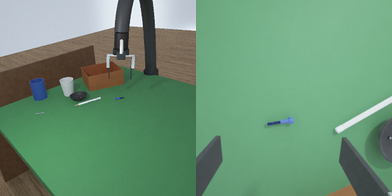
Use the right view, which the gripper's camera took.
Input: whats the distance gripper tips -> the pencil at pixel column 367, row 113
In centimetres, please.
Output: 19.0cm away.
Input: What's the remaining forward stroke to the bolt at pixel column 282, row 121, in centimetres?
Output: 10.6cm or so.
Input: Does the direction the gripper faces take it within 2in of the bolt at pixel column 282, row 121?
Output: Yep.
